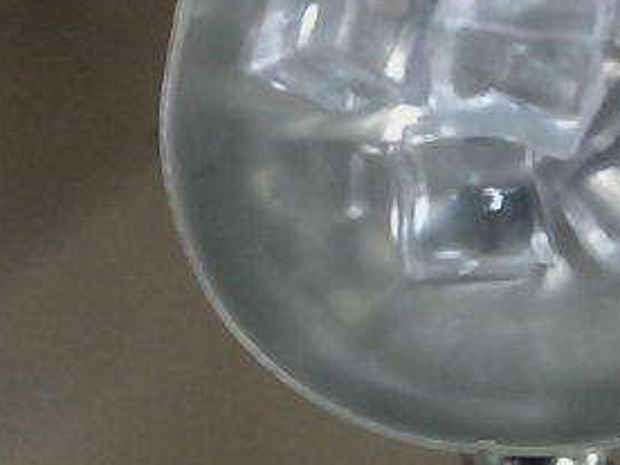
Question: Could you estimate how far pixel column 7, row 356 is from the camera?
Answer: 0.337 m

Question: How far away from the viewer does pixel column 555, row 259 sit?
Answer: 0.161 m

Question: Distance of pixel column 19, row 457 from the lens?
Answer: 0.347 m

Question: Is pixel column 52, row 12 at a shallower depth than pixel column 376, row 331? Answer yes or no.
Answer: No

